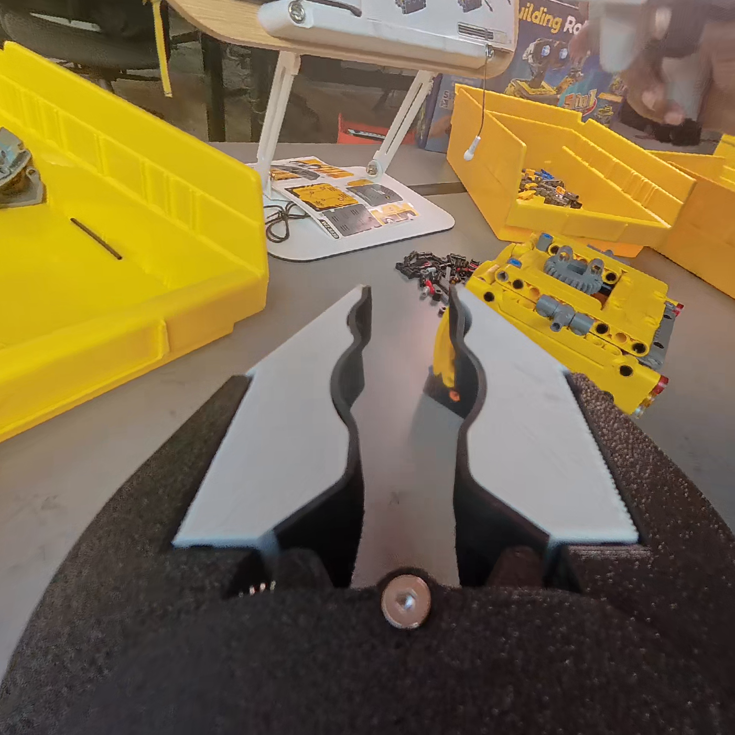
[request] Please give distance of the yellow bin at (78, 266) from the yellow brick model at (569, 315).
A) 6.6 cm
B) 14.3 cm
C) 30.7 cm
D) 3.1 cm
[reply] C)
[request] does the camera sit more than 10 cm from the grey table at (51, 511)
A) Yes
B) No
[reply] A)
[request] When you look at this picture and think about how far things are from the camera, which would you say is nearer, the spot at pixel (237, 145) or the yellow bin at (78, 266)?
A) the yellow bin at (78, 266)
B) the spot at pixel (237, 145)
[reply] A)
[request] In this picture, how far from the camera is the spot at pixel (668, 3)?
A) 36.3 cm
B) 7.0 cm
C) 20.9 cm
D) 12.1 cm
[reply] C)
[request] In terms of distance to the camera, which is greater: the booklet stand at (350, 21) or the yellow brick model at (569, 315)?
A) the yellow brick model
B) the booklet stand
[reply] B)
[request] If I'm looking through this camera, how far away is the spot at pixel (84, 504)?
A) 19.6 cm
B) 29.7 cm
[reply] A)
